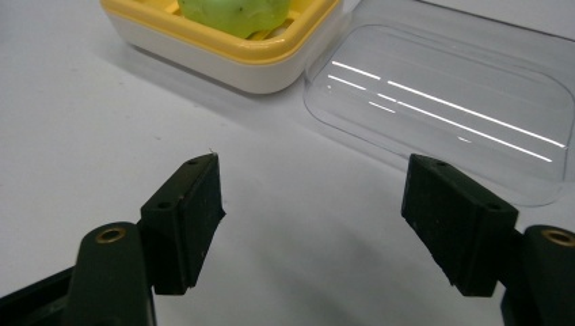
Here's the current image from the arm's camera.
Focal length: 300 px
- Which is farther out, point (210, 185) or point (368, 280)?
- Point (368, 280).
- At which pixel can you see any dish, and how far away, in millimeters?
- (224, 57), 143 millimetres
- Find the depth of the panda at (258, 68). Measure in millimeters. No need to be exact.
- I can't spot any panda.
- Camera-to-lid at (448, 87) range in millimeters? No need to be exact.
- 166 millimetres.
